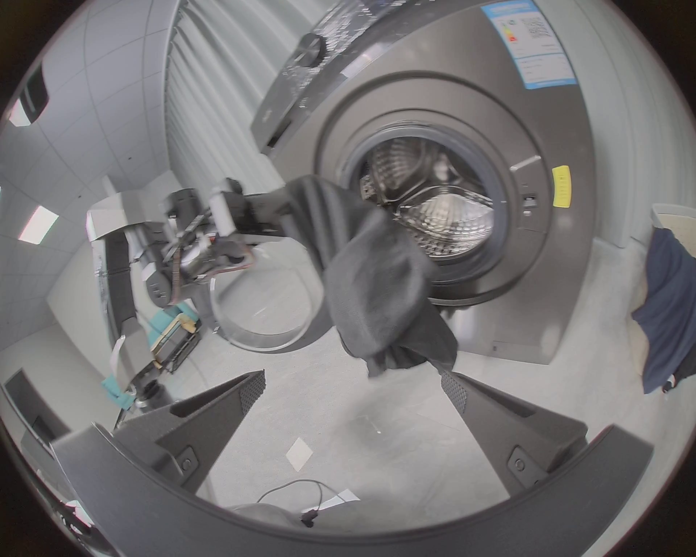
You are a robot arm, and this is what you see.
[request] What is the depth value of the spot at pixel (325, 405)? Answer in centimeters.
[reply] It's about 62.6 centimeters away.
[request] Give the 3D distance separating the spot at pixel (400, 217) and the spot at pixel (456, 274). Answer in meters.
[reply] They're about 0.394 meters apart.
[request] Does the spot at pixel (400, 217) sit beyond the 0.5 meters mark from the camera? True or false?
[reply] True.
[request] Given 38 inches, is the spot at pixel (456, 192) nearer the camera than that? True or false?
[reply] True.
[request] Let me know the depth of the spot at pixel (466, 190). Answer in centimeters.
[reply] Estimated at 47.2 centimeters.
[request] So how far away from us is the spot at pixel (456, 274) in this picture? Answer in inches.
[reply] Somewhere near 13.9 inches.
